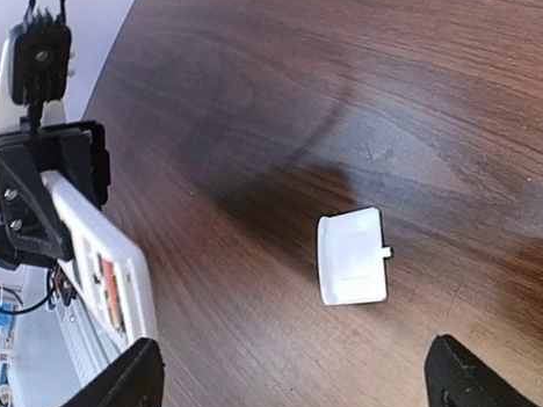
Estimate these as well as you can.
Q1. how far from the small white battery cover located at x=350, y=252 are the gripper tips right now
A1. 11.4 centimetres.

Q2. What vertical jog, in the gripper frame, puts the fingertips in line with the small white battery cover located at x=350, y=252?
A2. 4.2 centimetres down.

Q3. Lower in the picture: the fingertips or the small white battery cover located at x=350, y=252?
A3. The fingertips.

